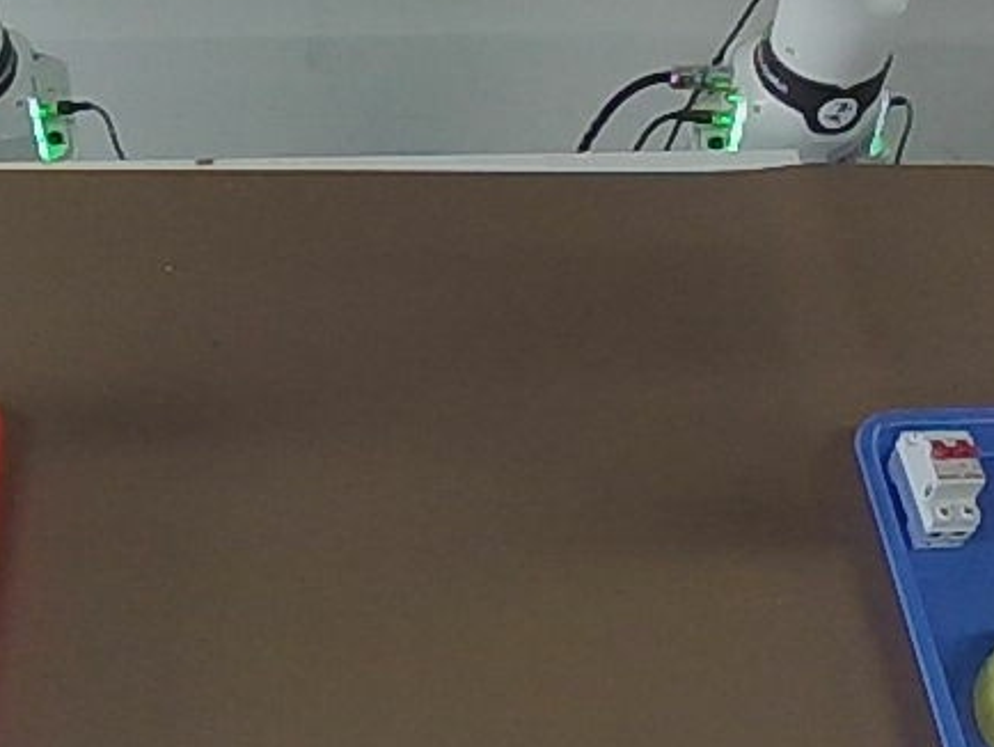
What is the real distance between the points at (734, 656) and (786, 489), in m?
0.154
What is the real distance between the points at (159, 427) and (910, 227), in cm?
66.2
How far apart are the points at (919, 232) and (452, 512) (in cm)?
49.9
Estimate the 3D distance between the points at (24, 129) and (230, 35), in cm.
60.8
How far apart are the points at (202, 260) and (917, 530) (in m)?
0.605
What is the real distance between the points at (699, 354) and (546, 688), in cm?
32.8
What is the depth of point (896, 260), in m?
1.190
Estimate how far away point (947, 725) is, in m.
0.915
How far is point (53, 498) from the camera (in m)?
1.043
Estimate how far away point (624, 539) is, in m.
1.029
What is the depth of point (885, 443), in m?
1.045
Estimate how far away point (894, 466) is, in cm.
103.8
